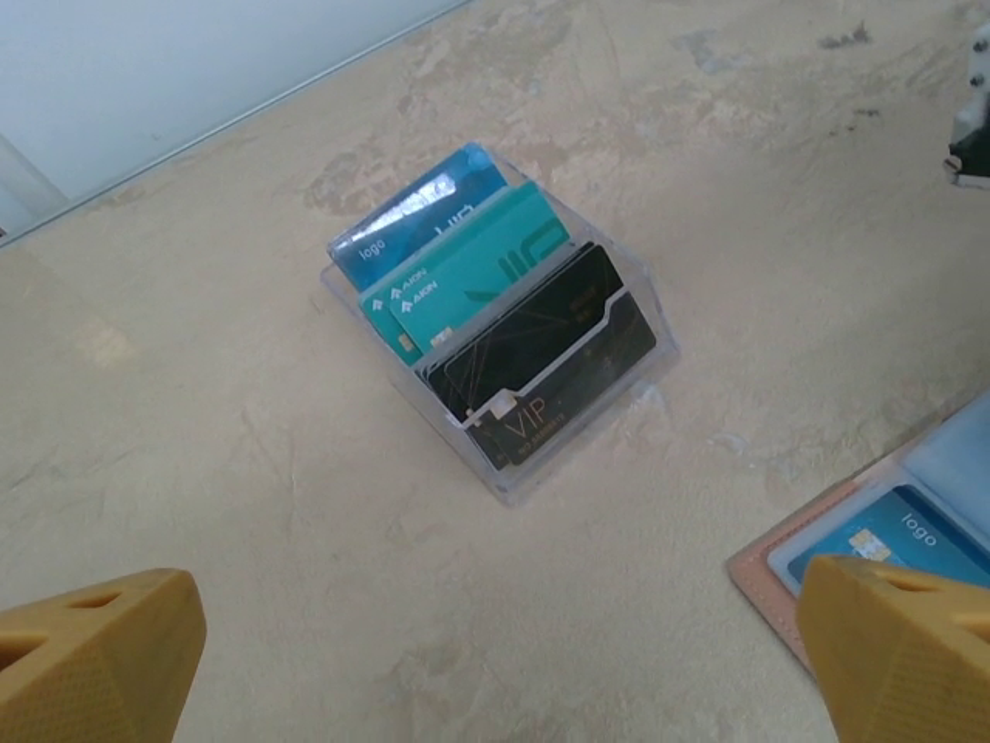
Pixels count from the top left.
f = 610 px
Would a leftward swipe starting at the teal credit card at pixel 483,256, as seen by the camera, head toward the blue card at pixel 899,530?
no
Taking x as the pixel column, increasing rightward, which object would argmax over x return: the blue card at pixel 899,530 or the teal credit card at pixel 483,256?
the blue card
